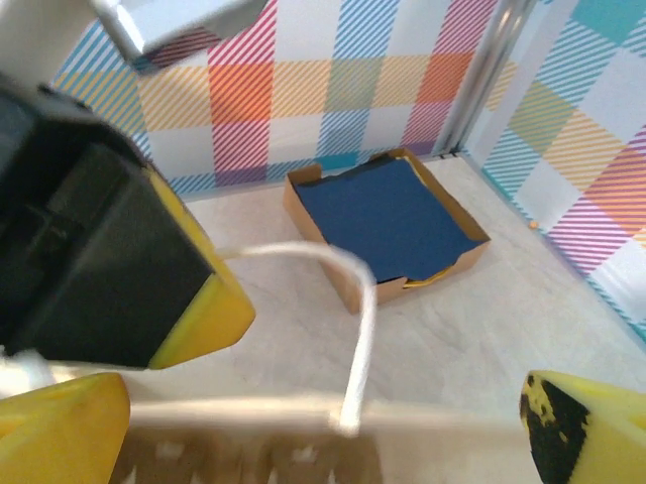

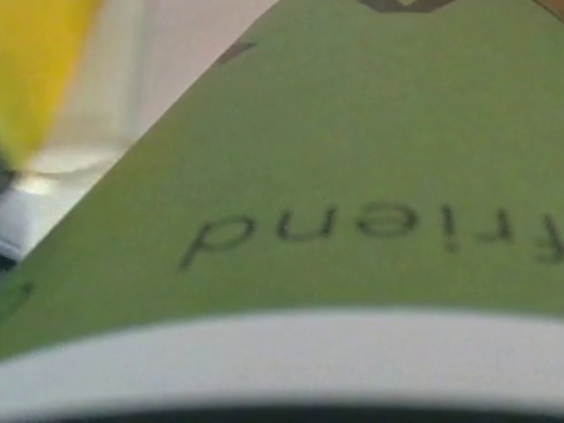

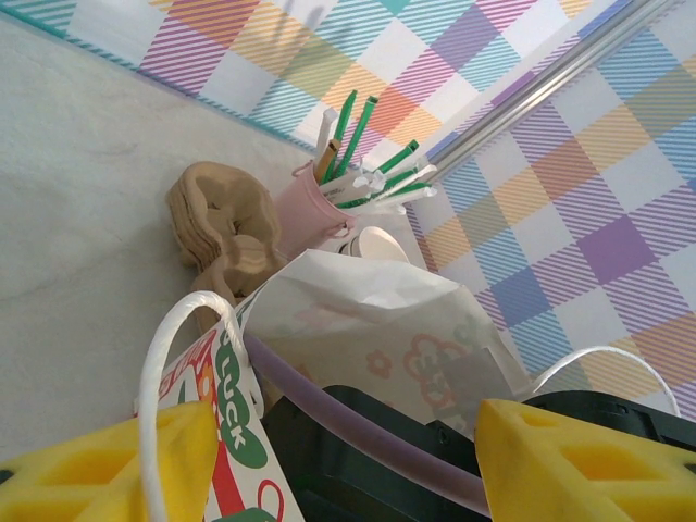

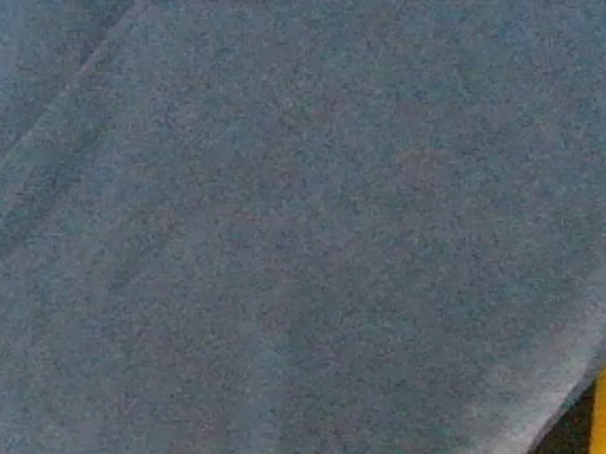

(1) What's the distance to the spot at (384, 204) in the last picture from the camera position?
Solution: 9.2 cm.
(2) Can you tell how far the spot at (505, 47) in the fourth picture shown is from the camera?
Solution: 9.1 cm.
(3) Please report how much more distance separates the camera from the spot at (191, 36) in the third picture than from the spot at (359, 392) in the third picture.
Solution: 40.3 cm.
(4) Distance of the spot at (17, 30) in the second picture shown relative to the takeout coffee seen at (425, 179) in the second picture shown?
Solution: 7.0 cm.
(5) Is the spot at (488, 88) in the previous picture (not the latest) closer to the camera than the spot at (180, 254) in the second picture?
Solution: No.
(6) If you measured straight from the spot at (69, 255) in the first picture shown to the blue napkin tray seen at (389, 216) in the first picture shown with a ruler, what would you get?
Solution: 47.2 cm.
